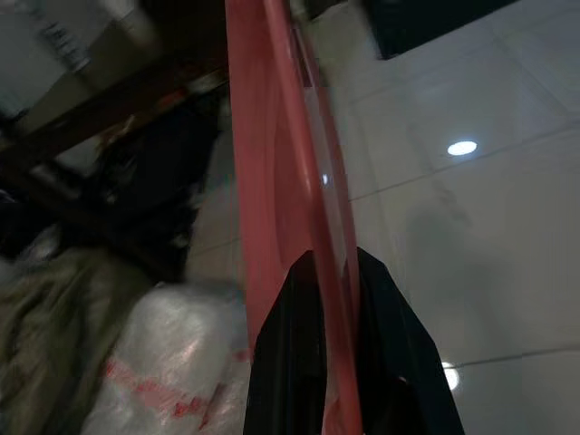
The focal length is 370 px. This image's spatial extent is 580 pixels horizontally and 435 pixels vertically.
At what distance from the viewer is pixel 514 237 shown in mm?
861

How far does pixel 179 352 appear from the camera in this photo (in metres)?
0.813

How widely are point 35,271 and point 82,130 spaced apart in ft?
1.348

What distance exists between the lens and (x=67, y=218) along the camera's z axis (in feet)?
3.203

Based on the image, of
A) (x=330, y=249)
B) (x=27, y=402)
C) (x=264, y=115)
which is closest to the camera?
(x=330, y=249)

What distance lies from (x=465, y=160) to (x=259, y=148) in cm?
102.9

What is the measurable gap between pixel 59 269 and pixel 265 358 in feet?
3.524

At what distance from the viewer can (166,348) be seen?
814mm

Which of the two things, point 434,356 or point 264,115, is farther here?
point 264,115

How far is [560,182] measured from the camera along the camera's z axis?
887mm

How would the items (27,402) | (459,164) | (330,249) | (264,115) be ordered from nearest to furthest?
(330,249) → (264,115) → (27,402) → (459,164)

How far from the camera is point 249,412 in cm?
6.2

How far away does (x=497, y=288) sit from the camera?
0.823m

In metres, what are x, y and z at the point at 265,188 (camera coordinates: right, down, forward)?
(-0.012, -0.013, 0.182)

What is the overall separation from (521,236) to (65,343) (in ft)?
3.446

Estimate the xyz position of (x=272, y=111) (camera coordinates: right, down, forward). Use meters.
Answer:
(-0.008, -0.045, 0.163)

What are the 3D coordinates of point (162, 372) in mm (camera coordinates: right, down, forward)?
(-277, 342, 801)

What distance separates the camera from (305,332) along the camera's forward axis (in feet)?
0.233

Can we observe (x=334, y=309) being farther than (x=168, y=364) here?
No

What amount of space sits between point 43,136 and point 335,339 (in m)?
1.034

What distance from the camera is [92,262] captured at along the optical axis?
959 mm

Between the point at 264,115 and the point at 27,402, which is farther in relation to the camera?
the point at 27,402

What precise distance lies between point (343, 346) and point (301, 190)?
0.030 metres
